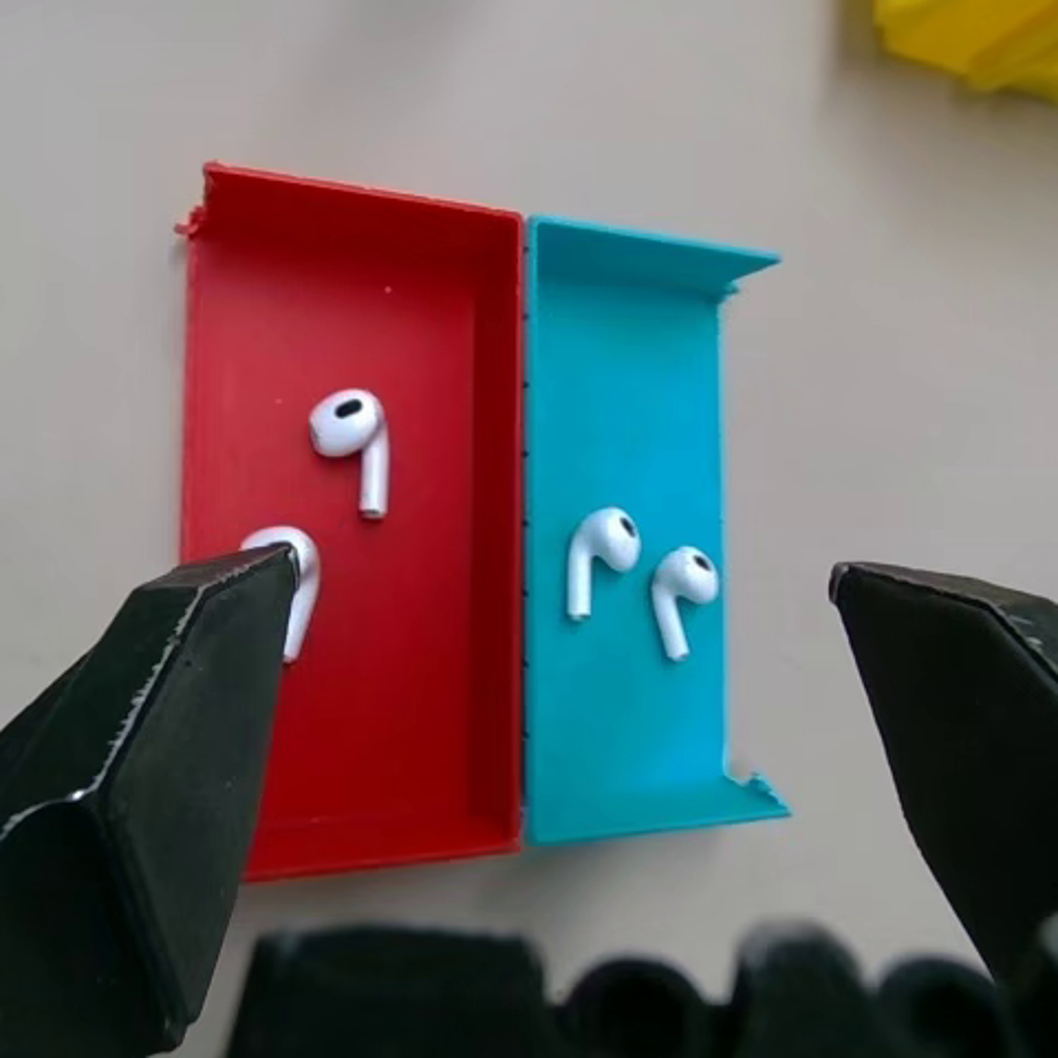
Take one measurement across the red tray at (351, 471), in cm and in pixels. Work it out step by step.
True span ~ 14.6 cm
Edges: (351, 188), (351, 867)
Apparent span = 867 - 188 = 679 px
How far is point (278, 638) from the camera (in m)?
0.099
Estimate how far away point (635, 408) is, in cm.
23.9
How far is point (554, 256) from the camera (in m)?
0.221
